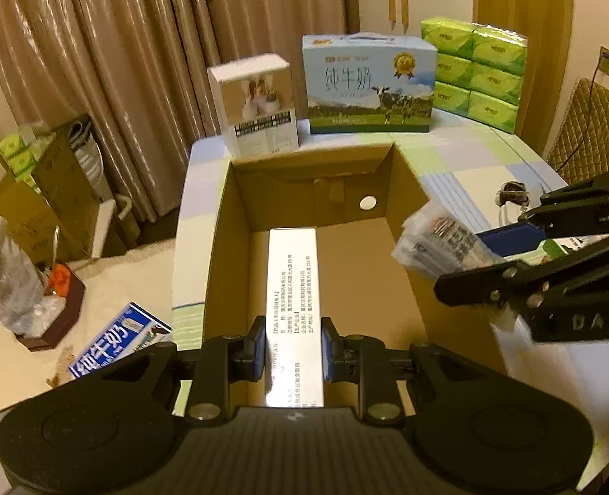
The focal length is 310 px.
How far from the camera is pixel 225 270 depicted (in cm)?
29.3

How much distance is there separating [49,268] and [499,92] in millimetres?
1412

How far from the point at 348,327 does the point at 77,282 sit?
832 mm

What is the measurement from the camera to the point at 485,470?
3.7 centimetres

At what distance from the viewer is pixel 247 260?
0.405 metres

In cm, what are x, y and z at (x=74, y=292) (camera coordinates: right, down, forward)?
(-67.2, 13.3, 70.7)

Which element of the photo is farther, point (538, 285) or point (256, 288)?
point (256, 288)

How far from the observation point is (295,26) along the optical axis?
1.155 m

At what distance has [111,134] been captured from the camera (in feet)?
3.958

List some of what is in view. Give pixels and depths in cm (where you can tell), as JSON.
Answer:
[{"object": "open brown cardboard box", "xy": [237, 217]}, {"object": "long white printed box", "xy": [292, 284], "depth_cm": 14.4}, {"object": "blue milk carton", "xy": [118, 345], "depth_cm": 52.5}, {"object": "white carton", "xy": [258, 107], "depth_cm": 50.8}, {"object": "small white disc", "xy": [367, 203], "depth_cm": 43.7}, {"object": "blue milk case", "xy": [368, 90], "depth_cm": 56.0}]

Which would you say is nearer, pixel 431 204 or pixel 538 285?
pixel 538 285

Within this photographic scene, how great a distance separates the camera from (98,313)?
0.698 metres

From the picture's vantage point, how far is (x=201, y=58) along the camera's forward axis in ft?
3.724

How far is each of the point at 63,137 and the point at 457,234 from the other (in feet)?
4.356

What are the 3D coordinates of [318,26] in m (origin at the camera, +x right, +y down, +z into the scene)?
(0.077, -1.057, 1.190)

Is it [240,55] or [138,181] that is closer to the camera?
[240,55]

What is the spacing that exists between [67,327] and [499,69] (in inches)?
51.43

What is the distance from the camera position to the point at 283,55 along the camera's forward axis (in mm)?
1223
